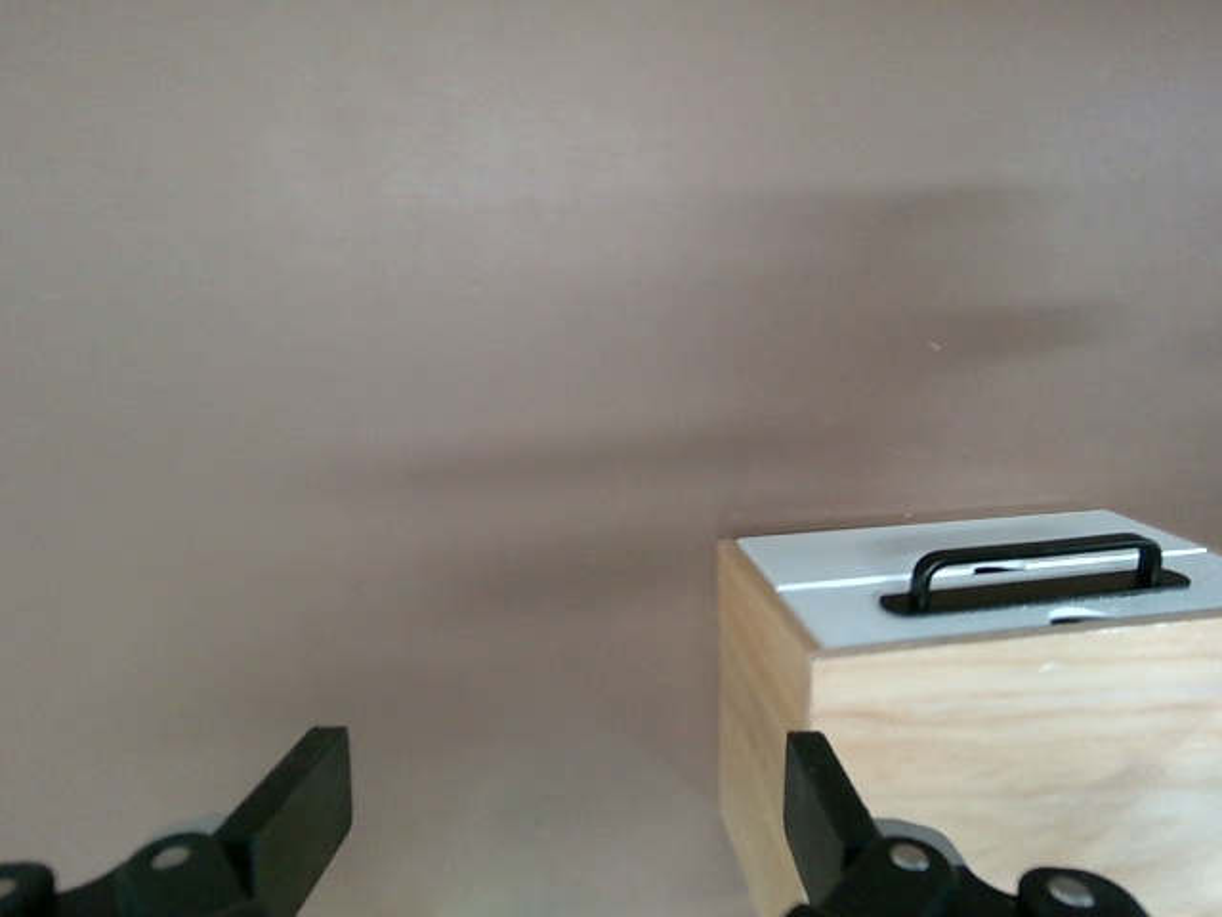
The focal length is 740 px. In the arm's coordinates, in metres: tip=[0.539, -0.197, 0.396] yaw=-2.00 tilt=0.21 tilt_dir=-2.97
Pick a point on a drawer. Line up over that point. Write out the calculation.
Drawer: at (984, 583)
Where the gripper would land: (537, 413)
Error right in the picture ≈ 0.267 m
Error up in the picture ≈ -0.088 m
Picture right, in the arm's axes = (cos(yaw), sin(yaw)) = (cos(-2.00), sin(-2.00)) = (-0.416, -0.909)
Picture up, in the arm's axes = (-sin(yaw), cos(yaw)) = (0.909, -0.416)
Move = error right * picture right + error up * picture up = 0.267 * (-0.416, -0.909) + (-0.088) * (0.909, -0.416) = (-0.191, -0.206) m
New position = tip + move = (0.539, -0.197) + (-0.191, -0.206) = (0.348, -0.403) m
Distance to move = sqrt((-0.191)^2 + (-0.206)^2) = 0.281 m
Lined up already (within 0.02 m)? 0.281 >= 0.02, so no
